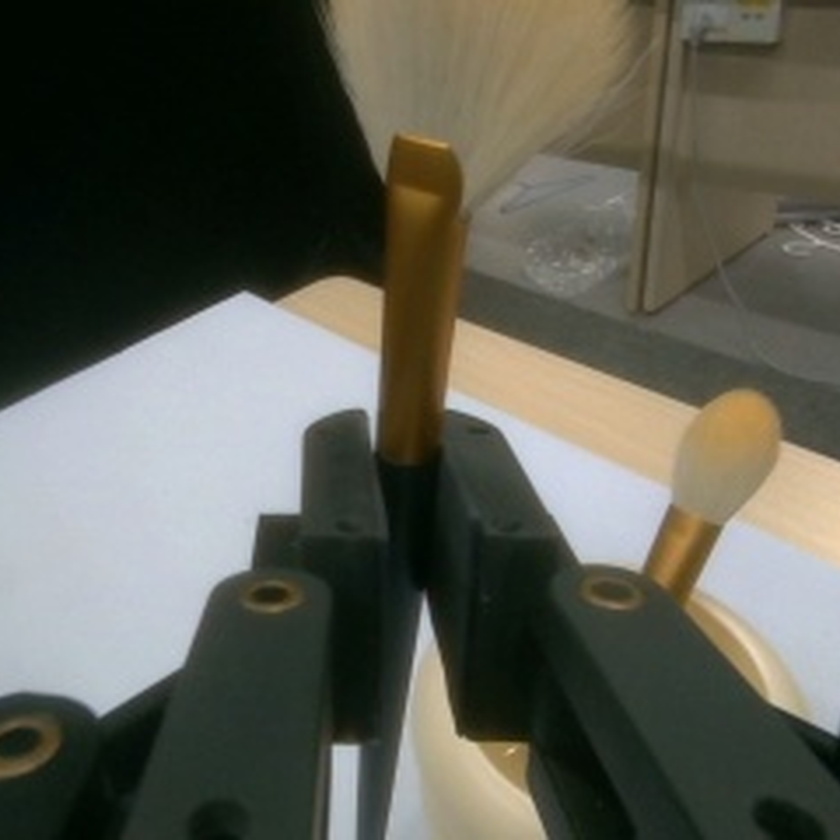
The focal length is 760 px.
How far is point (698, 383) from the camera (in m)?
1.60
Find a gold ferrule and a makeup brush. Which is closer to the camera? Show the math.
Gold ferrule: at (425, 180), depth ≈ 8.1 cm
Makeup brush: at (729, 442), depth ≈ 19.6 cm
Comparison: 8.1 < 19.6
Closer: gold ferrule
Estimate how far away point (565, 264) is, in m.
2.09
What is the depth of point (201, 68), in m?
1.15
